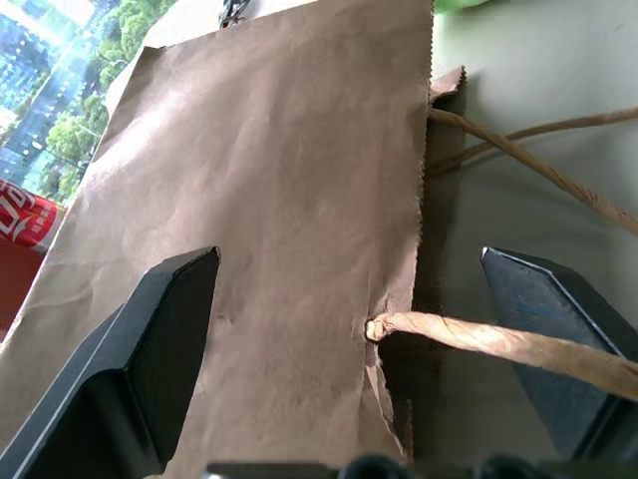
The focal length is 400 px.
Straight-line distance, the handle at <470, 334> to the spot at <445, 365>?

4.6 cm

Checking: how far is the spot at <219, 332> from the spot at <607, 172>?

12.6 cm

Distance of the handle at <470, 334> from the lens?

6.9 cm

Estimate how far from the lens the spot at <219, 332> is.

12.6 cm

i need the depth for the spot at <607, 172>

11.1 cm

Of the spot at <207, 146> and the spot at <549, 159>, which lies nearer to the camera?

The spot at <549, 159>

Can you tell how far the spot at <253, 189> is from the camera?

14.4 cm

